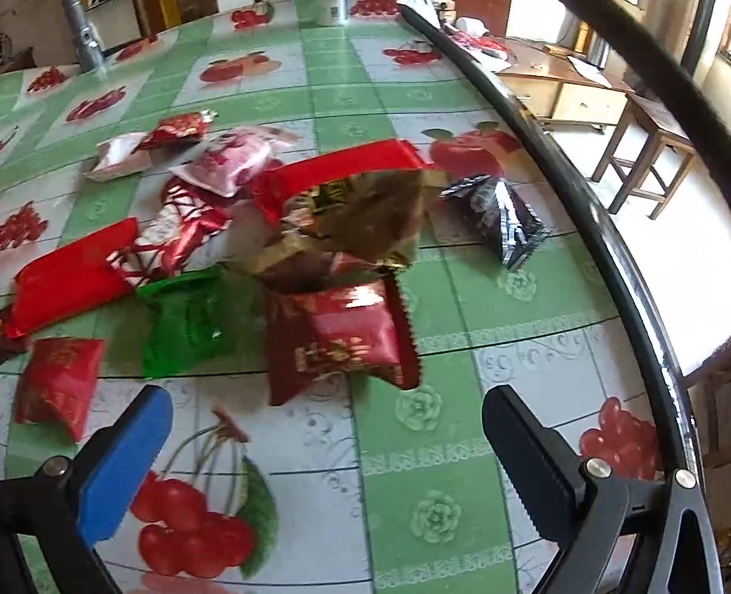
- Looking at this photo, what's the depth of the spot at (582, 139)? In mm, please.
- 1581 mm
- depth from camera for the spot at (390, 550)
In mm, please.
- 118 mm
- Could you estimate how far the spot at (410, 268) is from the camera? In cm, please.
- 18.7 cm
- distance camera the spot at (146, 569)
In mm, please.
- 102 mm
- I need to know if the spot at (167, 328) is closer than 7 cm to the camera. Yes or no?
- no
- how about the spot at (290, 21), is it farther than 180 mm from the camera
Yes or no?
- yes
